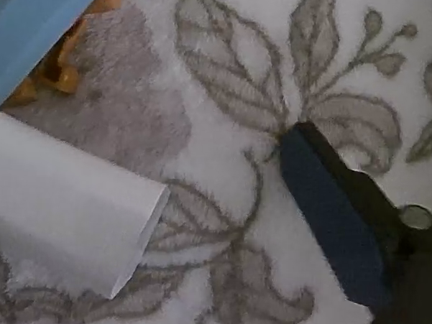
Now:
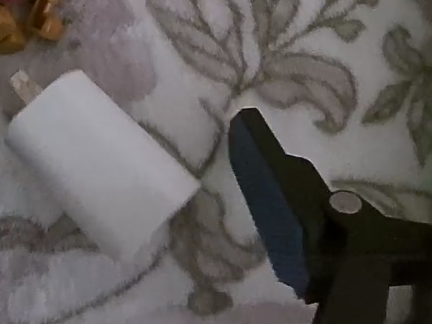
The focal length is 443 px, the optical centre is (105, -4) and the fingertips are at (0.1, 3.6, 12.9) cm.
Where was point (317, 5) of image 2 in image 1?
[357, 40]
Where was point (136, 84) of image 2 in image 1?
[169, 137]
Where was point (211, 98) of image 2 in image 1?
[253, 148]
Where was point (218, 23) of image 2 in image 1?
[255, 65]
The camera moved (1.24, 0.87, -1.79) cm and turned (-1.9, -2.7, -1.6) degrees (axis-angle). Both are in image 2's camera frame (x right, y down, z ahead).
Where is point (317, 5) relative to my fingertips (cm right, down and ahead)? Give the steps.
In image 1: (357, 40)
Lens distortion: too large to triangulate
Depth by eye ≈ 13.4 cm
Right of the camera ≈ 7.0 cm
Down from the camera ≈ 0.3 cm
Offset = (right, down, depth) - fingertips = (7.0, 0.3, 13.4) - (0.1, 3.6, 12.9) = (6.9, -3.3, 0.5) cm
If I closed now, would that point be between the fingertips? no
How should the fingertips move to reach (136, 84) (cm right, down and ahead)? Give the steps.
In image 1: (169, 137)
Lens distortion: small
With the camera's turn undone = (169, 137) rotated by (1.9, 2.7, 1.6) degrees = (186, 124)
Shift in x = 186 - 136 = 50 px
Pixels from centre = 186 - 105 = 81 px
Depth = (focal length * move right - pixels from centre * move ahead) / shift = (443 * 1.24 - 81 * (-1.79)) / 50 = (549.32 - (-144.99)) / 50 = 694.31 / 50 = 13.9 cm
Right of the camera = (x - centre x) * depth / focal length = (136 - 105) * 13.9 / 443 = 1.0 cm
Down from the camera = (y - centre y) * depth / focal length = (84 - (-4)) * 13.9 / 443 = 2.8 cm
Offset = (right, down, depth) - fingertips = (1.0, 2.8, 13.9) - (0.1, 3.6, 12.9) = (0.9, -0.8, 1.0) cm
If I closed now, would that point be between the fingertips? maybe
